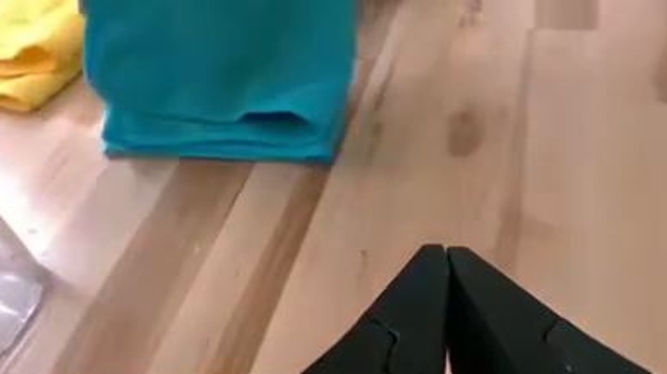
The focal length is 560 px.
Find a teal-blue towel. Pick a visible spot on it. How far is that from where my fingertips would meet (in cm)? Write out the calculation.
Where the fingertips would meet: at (455, 275), depth: about 11.0 cm
Teal-blue towel: at (221, 9), depth: about 28.2 cm
Forward = object depth - fingertip depth = 28.2 - 11.0 = 17.2 cm
Right of the fingertips: about -10.2 cm
Down from the fingertips: about -10.4 cm
Total distance = sqrt(forward^2 + right^2 + down^2) = sqrt(17.2^2 + (-10.2)^2 + (-10.4)^2) = 22.5 cm
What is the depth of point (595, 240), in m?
0.253
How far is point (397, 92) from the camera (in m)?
0.337
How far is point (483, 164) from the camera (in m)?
0.291
